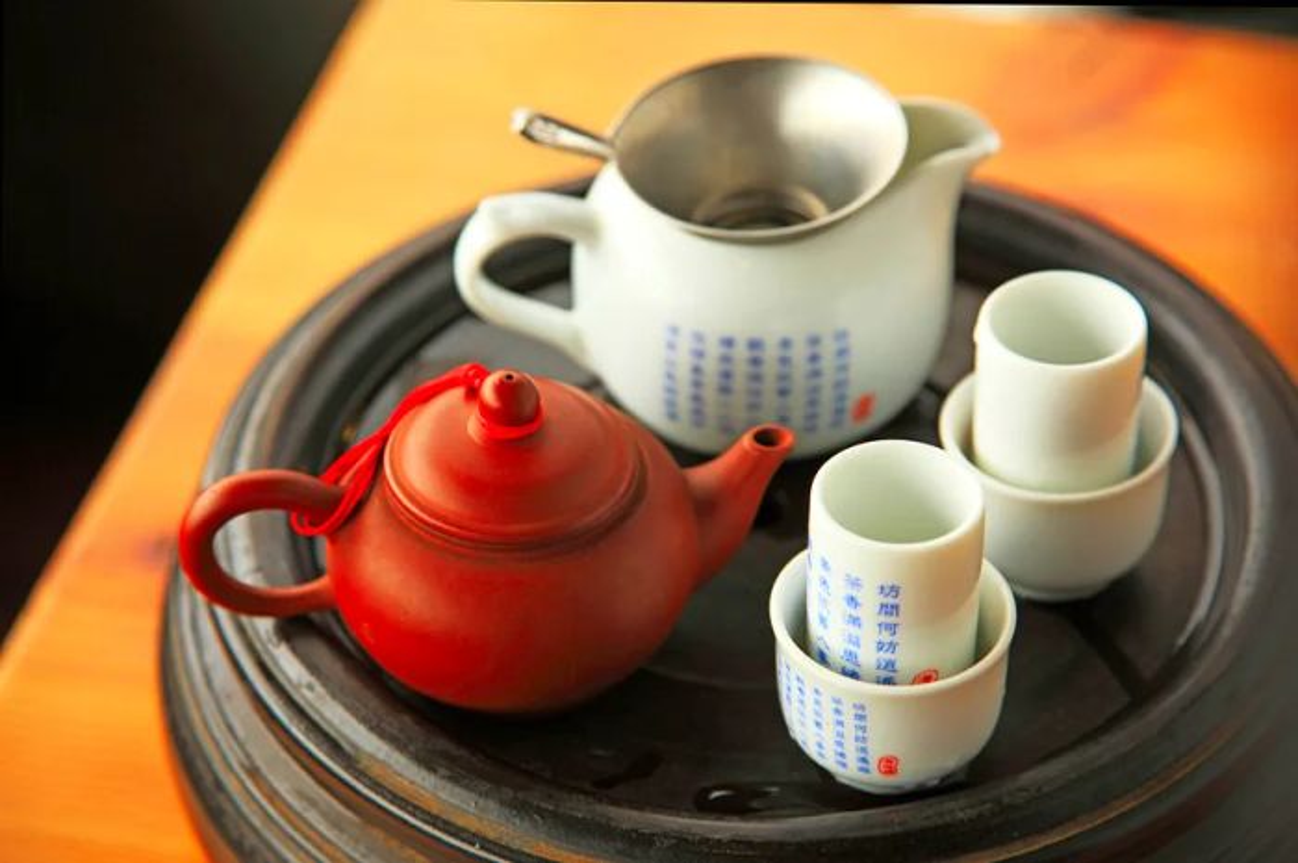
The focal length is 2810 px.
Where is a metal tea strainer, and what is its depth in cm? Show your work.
Position in the image: (748, 145)
Edge pixels: (521, 134), (903, 141)
Size in pixels = sqrt((903 - 521)**2 + (141 - 134)**2) = 382 px
Actual size ~ 9.2 cm
Depth = focal length * actual size / size in pixels = 2810 * 9.2 / 382 = 67.7 cm
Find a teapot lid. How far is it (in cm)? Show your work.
Position in the image: (514, 463)
Edge pixels: (386, 461), (642, 464)
Size in pixels = sqrt((642 - 386)**2 + (464 - 461)**2) = 256 px
Actual size ~ 5.4 cm
Depth = focal length * actual size / size in pixels = 2810 * 5.4 / 256 = 59.3 cm
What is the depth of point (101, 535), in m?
0.718
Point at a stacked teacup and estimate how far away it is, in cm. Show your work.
Position in the image: (890, 618)
Edge pixels: (887, 789), (898, 440)
Size in pixels = sqrt((898 - 887)**2 + (789 - 440)**2) = 349 px
Actual size ~ 7.2 cm
Depth = focal length * actual size / size in pixels = 2810 * 7.2 / 349 = 58.0 cm
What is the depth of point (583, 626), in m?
0.600
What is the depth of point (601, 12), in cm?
89.4
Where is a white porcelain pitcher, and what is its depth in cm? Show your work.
Position in the image: (751, 273)
Edge pixels: (481, 314), (996, 147)
Size in pixels = sqrt((996 - 481)**2 + (314 - 147)**2) = 541 px
Actual size ~ 12.8 cm
Depth = focal length * actual size / size in pixels = 2810 * 12.8 / 541 = 66.5 cm
